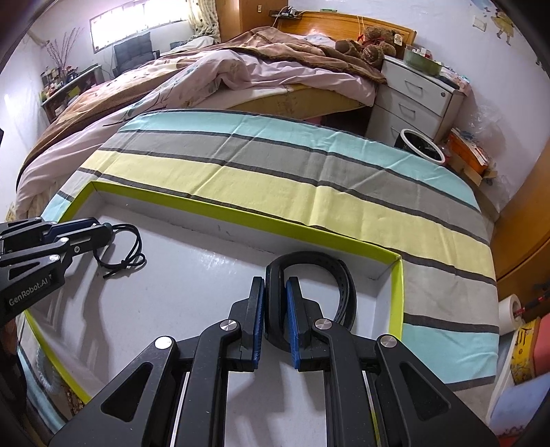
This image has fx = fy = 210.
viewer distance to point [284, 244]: 134 mm.
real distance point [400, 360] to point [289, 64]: 968 mm.
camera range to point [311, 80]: 688 mm.
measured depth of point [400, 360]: 50 mm.
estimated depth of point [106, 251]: 143 mm.
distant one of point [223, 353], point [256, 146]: Point [256, 146].
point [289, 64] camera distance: 678 mm.
